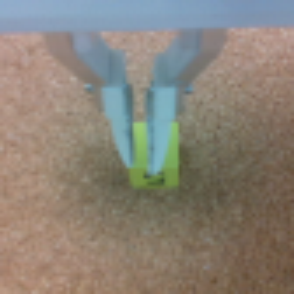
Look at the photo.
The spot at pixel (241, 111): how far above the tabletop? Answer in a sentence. It's 0.0cm up.
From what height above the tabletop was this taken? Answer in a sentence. It's 25.1cm up.
